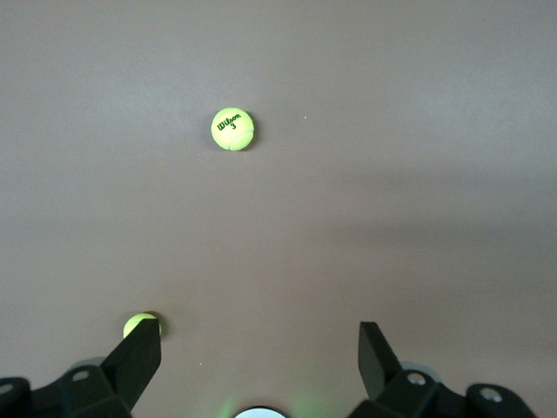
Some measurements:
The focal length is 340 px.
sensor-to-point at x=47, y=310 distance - 679mm
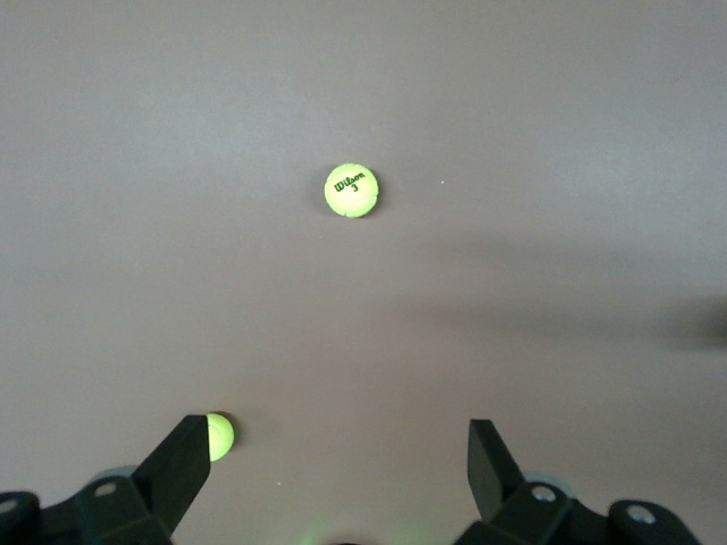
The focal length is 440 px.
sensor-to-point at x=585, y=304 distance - 626mm
